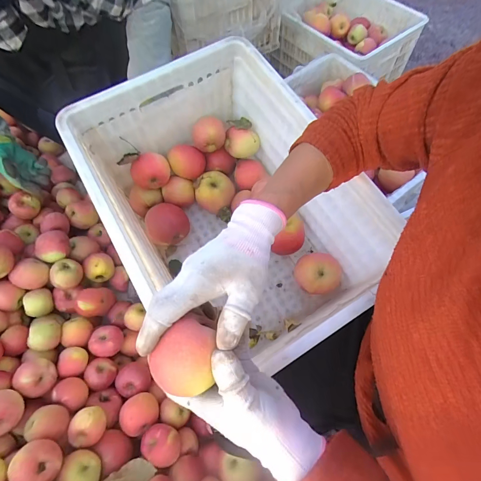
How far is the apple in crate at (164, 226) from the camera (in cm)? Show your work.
Endpoints: (144, 224), (190, 224)
Physical span ≈ 9.5 cm
Span in the image = 190 - 144 = 46 px
Focal length ≈ 300 px
Depth = focal length * physical span / span in the image = 300 * 9.5 / 46 = 62.0 cm
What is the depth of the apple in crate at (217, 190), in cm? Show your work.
Endpoints: (215, 171), (215, 214)
Physical span ≈ 9.4 cm
Span in the image = 214 - 171 = 43 px
Depth = focal length * physical span / span in the image = 300 * 9.4 / 43 = 65.6 cm
